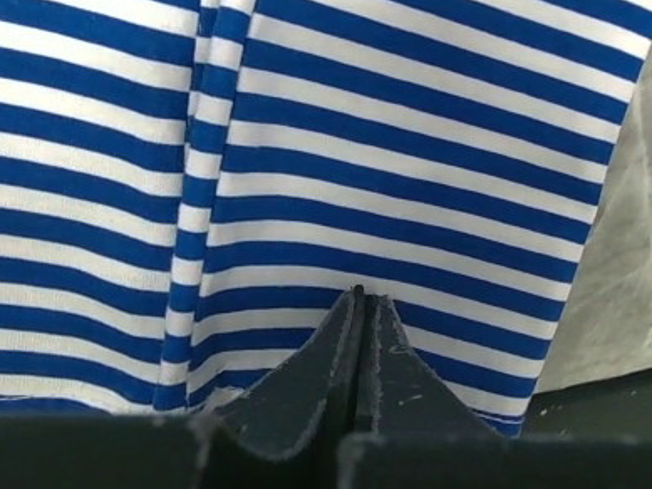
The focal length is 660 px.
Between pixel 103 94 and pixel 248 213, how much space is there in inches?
1.42

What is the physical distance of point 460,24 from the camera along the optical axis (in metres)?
0.132

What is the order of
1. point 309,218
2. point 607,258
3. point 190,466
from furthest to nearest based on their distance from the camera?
point 607,258
point 309,218
point 190,466

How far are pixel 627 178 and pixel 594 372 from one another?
0.056 meters

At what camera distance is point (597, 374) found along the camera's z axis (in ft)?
0.580

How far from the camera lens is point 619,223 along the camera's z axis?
0.160 metres

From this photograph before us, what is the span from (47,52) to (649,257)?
0.147m

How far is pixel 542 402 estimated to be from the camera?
6.92 inches

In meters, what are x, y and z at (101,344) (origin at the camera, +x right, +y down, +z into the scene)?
(-0.048, 0.021, 0.146)

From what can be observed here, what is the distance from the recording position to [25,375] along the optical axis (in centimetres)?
14.6

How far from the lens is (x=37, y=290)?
140 mm

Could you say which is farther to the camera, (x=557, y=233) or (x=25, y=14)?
(x=557, y=233)

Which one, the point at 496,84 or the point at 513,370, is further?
the point at 513,370

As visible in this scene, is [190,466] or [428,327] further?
[428,327]

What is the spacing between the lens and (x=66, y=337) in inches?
5.68

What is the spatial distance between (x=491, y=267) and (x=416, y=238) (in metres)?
0.020

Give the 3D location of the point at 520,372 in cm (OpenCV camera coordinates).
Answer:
(4.9, 3.2, 16.2)

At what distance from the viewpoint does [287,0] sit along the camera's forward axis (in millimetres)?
126

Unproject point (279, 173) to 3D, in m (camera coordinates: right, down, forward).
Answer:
(-0.009, -0.015, 0.138)

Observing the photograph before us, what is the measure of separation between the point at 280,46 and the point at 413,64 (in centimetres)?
2.7

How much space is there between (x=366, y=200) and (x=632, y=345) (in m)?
0.091

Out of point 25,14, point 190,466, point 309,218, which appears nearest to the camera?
point 190,466

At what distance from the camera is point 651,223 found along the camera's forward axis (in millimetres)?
162
